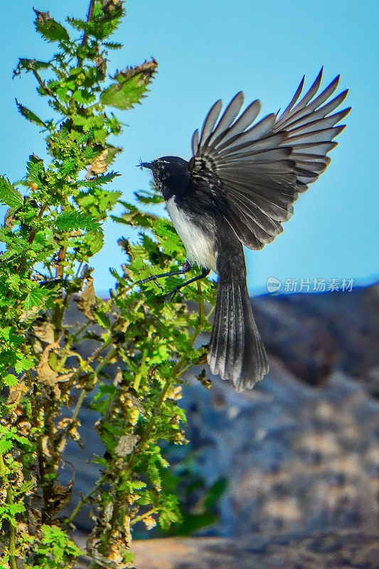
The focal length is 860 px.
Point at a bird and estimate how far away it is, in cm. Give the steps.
Position in the image: (244, 204)
Endpoints: (212, 372), (303, 76)
Span in pixels = sqrt((303 - 212)**2 + (372 - 76)**2) = 310 px
Real span ~ 23.5 cm
Depth = focal length * real span / span in pixels = 860 * 23.5 / 310 = 65.2 cm
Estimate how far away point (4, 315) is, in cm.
61.6
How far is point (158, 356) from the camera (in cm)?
64.9
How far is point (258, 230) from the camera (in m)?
0.65
